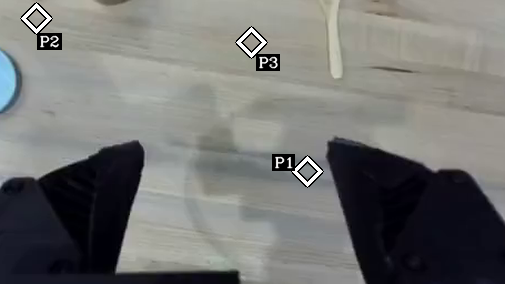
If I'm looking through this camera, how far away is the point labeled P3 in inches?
17.8 inches.
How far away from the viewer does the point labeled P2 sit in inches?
17.0 inches.
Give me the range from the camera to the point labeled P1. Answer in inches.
18.5 inches.
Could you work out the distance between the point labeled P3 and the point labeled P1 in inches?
6.3 inches.
